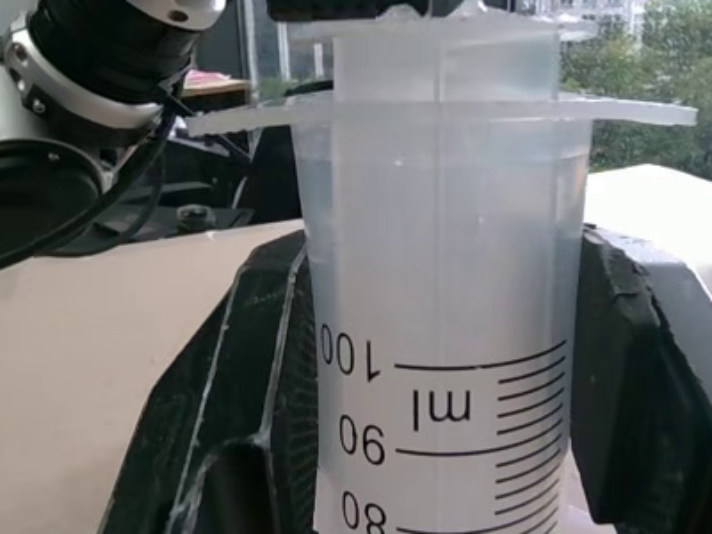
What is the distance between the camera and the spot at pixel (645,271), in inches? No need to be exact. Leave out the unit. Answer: 3
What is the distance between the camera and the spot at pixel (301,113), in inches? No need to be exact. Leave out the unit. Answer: 3
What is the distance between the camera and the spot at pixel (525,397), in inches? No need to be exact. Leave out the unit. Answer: 3
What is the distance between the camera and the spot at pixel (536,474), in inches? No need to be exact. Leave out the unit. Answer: 3
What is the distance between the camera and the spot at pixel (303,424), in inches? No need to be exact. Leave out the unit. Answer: 3
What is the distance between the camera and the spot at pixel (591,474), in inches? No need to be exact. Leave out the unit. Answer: 3
